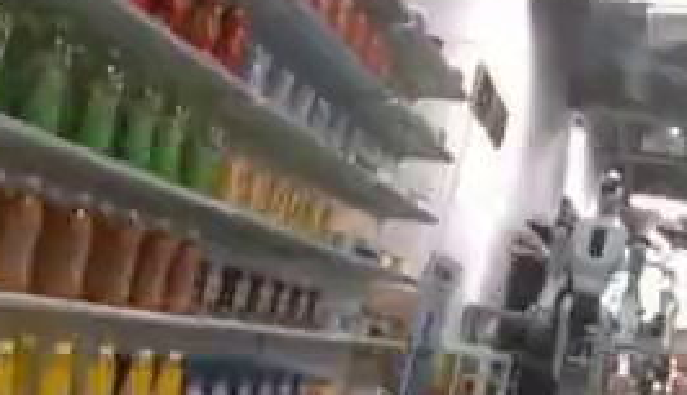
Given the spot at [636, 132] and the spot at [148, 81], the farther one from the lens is the spot at [636, 132].
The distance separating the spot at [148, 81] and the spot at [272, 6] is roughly 0.48m.
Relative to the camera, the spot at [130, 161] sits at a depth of 2.11m.
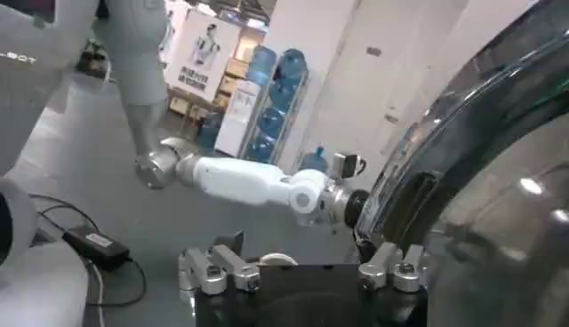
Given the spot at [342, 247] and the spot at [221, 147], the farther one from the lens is the spot at [221, 147].
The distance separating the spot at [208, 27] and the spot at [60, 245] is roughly 2.65m.
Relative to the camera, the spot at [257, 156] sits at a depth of 2.57m.
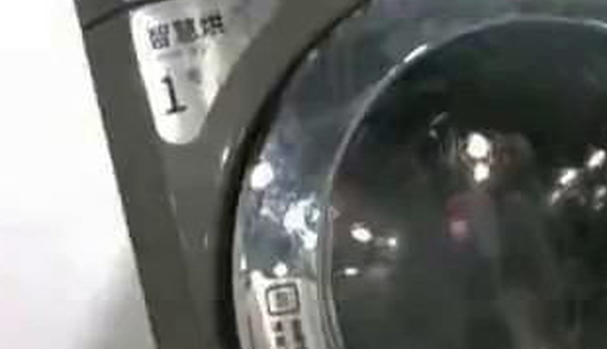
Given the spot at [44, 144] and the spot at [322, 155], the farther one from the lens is the spot at [44, 144].
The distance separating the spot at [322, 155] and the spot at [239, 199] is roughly 0.07m.
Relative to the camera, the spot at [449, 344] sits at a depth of 0.55m.
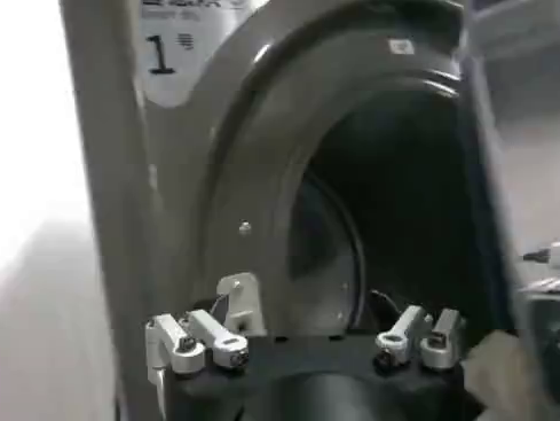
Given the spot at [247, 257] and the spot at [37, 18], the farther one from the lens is the spot at [37, 18].
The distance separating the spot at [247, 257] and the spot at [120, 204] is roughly 0.11m.
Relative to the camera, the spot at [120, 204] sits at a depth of 0.29m.
